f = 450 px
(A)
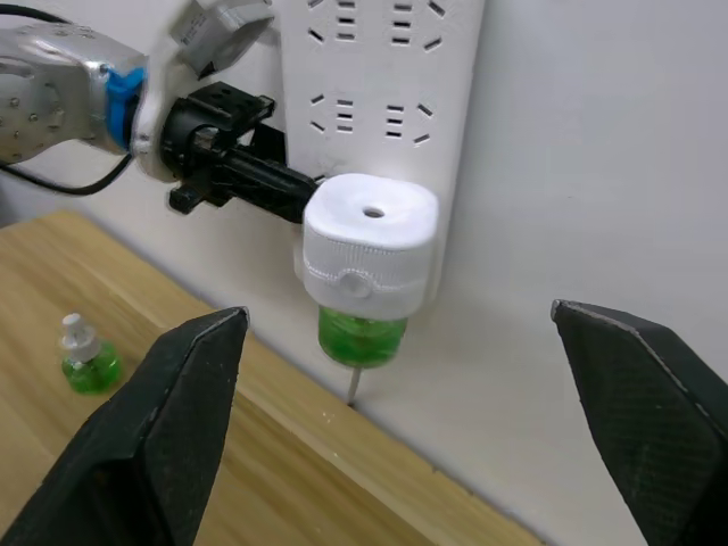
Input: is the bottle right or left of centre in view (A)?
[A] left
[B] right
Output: A
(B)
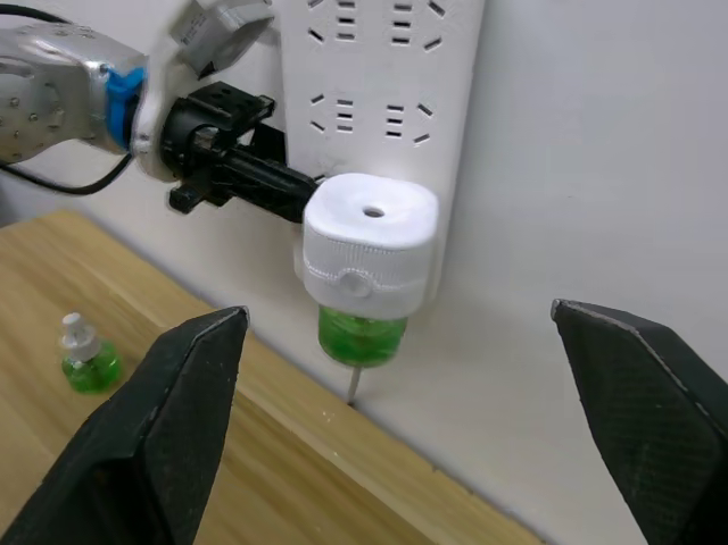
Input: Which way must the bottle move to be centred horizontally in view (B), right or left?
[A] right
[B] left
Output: A
